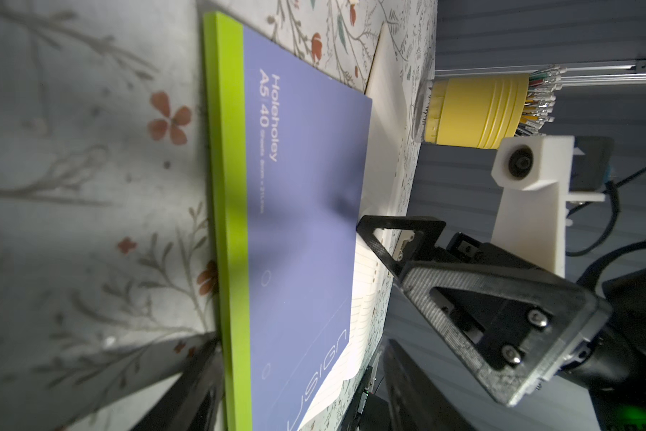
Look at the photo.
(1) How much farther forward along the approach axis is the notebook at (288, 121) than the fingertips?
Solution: 4.5cm
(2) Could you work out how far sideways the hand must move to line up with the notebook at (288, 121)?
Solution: 0.6cm left
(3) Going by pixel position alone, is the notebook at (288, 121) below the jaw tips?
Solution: no
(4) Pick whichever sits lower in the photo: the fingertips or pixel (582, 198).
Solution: the fingertips
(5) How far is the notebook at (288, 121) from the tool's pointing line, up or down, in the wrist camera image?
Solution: 7.5cm up
